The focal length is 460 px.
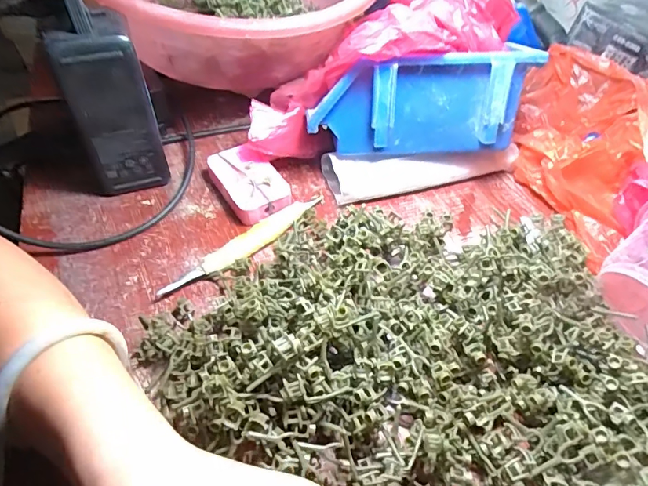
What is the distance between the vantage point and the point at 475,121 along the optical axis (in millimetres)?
368

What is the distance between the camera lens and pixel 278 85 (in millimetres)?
403

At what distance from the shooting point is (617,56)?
1.488 feet

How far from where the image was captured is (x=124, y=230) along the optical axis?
13.91 inches

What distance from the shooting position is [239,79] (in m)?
0.377

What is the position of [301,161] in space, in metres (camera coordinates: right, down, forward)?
(-0.020, -0.072, 0.405)

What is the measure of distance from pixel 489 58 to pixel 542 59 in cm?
3.9

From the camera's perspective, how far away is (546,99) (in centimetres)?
45.9

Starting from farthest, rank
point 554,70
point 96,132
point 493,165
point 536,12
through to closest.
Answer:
point 536,12 > point 554,70 > point 493,165 > point 96,132

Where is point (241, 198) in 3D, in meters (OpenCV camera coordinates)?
(-0.065, -0.035, 0.359)

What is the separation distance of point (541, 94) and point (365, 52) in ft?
0.773

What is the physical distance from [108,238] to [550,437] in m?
0.321

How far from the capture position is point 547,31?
20.73 inches

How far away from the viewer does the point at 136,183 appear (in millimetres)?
371

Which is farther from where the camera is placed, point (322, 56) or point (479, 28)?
point (322, 56)

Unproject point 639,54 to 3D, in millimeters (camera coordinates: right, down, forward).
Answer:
(302, -181, 436)

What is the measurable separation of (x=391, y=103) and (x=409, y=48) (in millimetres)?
41

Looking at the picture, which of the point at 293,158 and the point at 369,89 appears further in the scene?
the point at 293,158

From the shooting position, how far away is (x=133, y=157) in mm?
348

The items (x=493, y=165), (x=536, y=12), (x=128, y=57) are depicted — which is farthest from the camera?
(x=536, y=12)

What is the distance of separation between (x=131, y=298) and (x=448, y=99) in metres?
0.281

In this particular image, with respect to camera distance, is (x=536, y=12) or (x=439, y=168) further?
(x=536, y=12)

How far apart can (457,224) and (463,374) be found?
0.138 m
